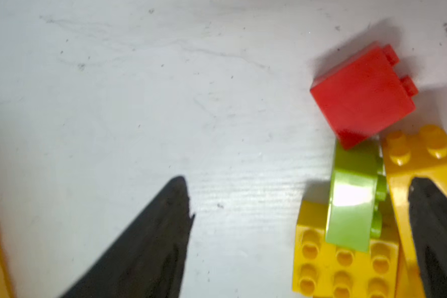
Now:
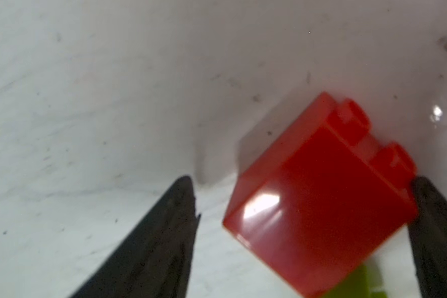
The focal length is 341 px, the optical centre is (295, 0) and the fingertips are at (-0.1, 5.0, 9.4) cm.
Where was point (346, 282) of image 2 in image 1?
[368, 139]
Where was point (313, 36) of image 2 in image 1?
[379, 4]
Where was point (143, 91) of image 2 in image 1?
[277, 5]
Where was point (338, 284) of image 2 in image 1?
[365, 137]
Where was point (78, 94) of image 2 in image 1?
out of view
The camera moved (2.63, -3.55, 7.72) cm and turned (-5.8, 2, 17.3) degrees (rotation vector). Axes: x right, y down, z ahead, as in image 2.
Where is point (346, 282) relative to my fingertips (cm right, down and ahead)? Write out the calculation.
Same point in image 1: (368, 139)
Lens distortion: small
With the camera's turn undone = (368, 139) rotated by (5.8, -2, -17.3) degrees = (385, 75)
Parallax in y = 75 - 282 = -207 px
Pixels from centre = 75 - 0 = 75 px
Depth = (focal length · move down - pixels from centre · move ahead) / parallax = (341 · (-3.55) - 75 · 7.72) / (-207) = (-1210.55 - 579) / (-207) = -1789.55 / (-207) = 8.6 cm
Right of the camera ≈ 1.3 cm
Down from the camera ≈ 6.7 cm
From the fingertips = (right, down, depth) - fingertips = (1.3, 6.7, 8.6) - (-0.1, 5.0, 9.4) = (1.4, 1.7, -0.8) cm
Between the fingers? maybe
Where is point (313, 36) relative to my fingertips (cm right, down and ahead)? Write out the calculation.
Same point in image 1: (379, 4)
Lens distortion: small
With the camera's turn undone = (379, 4) rotated by (5.8, -2, -17.3) degrees = (359, -53)
Parallax in y = -53 - 36 = -89 px
Pixels from centre = -53 - 0 = -53 px
Depth = (focal length · move down - pixels from centre · move ahead) / parallax = (341 · (-3.55) - (-53) · 7.72) / (-89) = (-1210.55 - (-409.16)) / (-89) = -801.39 / (-89) = 9.0 cm
Right of the camera = (x - centre x) · depth / focal length = (313 - 295) · 9.0 / 341 = 0.5 cm
Down from the camera = (y - centre y) · depth / focal length = (36 - 0) · 9.0 / 341 = 1.0 cm
From the fingertips = (right, down, depth) - fingertips = (0.5, 1.0, 9.0) - (-0.1, 5.0, 9.4) = (0.6, -4.0, -0.4) cm
Between the fingers? no
